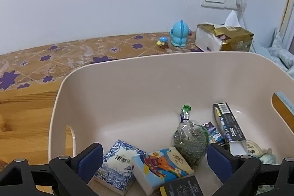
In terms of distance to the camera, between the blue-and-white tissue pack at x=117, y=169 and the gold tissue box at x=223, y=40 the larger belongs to the gold tissue box.
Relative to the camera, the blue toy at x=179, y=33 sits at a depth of 20.1 in.
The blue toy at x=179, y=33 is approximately 2.0 in in width.
